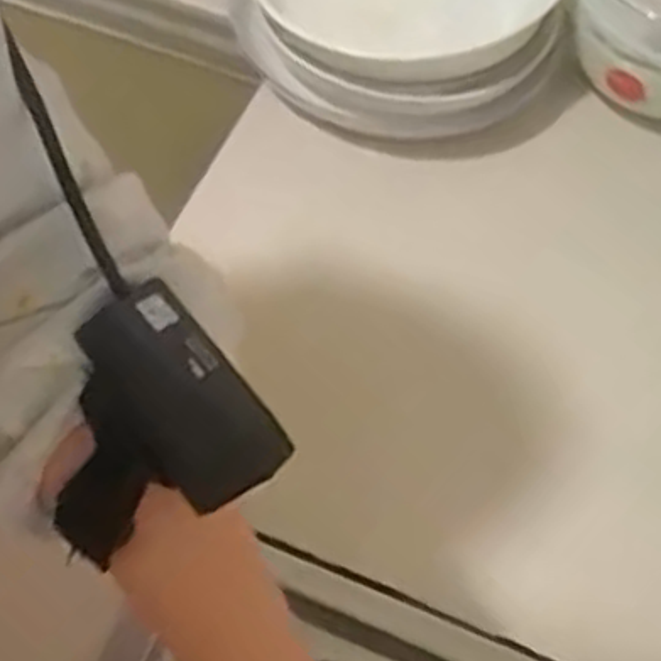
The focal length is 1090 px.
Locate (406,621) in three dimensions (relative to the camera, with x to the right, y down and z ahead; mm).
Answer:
(36, 142, 534)

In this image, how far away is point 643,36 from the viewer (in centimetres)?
66.6

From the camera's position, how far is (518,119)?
70.9cm

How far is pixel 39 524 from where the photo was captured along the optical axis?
38.1 centimetres

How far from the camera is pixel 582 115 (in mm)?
742

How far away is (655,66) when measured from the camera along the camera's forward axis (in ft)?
2.208

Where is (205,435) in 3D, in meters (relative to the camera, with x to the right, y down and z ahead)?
(-0.038, 0.032, 0.328)

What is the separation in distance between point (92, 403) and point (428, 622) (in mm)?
259

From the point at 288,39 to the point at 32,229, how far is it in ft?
1.281

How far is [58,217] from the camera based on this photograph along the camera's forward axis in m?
0.322

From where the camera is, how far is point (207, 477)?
33.1 centimetres

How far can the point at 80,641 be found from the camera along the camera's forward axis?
1.700 feet

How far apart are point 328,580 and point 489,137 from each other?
1.042 ft

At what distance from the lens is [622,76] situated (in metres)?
0.694

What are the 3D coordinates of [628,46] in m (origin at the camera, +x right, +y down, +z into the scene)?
(0.176, -0.169, 0.673)
